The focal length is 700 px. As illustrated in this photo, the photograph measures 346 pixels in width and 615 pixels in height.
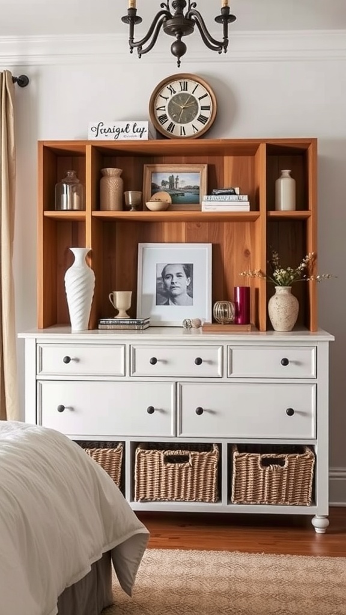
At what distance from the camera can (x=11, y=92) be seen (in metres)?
3.90

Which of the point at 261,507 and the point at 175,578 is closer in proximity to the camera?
the point at 175,578

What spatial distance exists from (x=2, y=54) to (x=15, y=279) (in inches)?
50.7

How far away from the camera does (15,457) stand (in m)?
1.96

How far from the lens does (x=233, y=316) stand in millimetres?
3787

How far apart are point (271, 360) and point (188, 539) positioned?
0.94 m

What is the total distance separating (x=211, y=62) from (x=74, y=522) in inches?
111

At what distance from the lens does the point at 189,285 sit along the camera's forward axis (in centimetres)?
393

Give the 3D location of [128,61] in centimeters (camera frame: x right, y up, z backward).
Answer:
(-25, 140, -396)

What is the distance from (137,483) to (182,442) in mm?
304

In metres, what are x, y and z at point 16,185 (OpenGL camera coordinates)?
(-0.91, 0.71, -4.04)

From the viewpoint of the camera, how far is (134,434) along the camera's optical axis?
11.3 feet

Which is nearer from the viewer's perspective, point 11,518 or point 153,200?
point 11,518

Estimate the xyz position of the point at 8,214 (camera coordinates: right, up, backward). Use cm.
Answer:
(-91, 52, -387)

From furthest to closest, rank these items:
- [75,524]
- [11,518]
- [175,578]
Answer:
[175,578]
[75,524]
[11,518]

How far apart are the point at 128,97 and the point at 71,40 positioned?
17.7 inches

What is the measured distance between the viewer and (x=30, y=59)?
398 cm

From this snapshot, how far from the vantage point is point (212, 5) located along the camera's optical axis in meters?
3.46

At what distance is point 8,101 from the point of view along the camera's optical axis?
12.8 ft

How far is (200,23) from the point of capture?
2.49 metres

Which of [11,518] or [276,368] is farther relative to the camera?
[276,368]

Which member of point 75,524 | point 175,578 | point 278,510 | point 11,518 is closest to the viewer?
point 11,518

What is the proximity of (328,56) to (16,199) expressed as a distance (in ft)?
6.38
